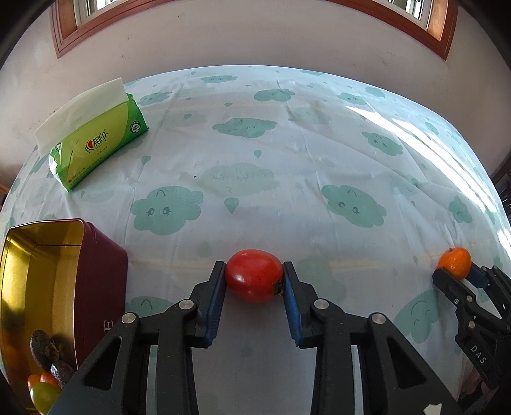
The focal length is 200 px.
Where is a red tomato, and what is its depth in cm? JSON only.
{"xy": [254, 273], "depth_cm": 10.0}
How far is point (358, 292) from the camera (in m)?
0.121
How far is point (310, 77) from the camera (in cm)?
31.4
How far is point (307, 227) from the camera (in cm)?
14.6
